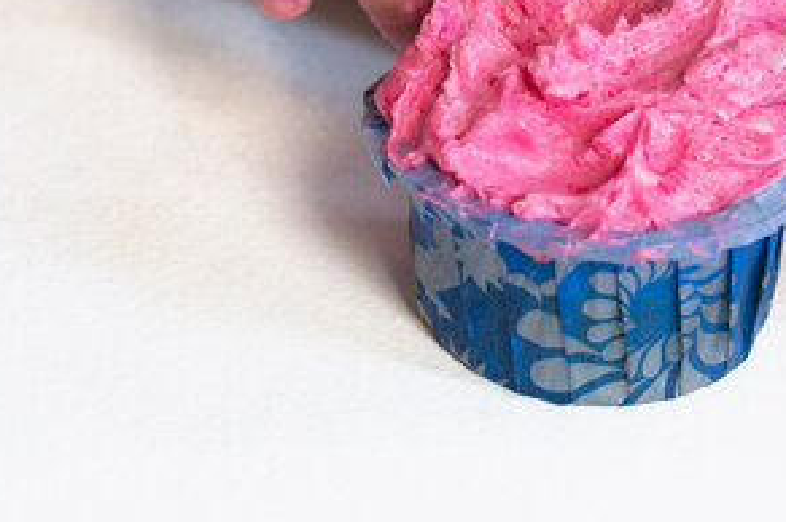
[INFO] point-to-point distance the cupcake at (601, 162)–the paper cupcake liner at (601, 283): 0.019 m
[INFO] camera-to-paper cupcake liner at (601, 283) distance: 0.437 m
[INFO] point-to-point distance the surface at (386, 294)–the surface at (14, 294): 0.061 m
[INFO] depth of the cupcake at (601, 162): 0.434 m
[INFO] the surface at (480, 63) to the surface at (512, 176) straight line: 0.024 m
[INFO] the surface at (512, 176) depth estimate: 0.434 m
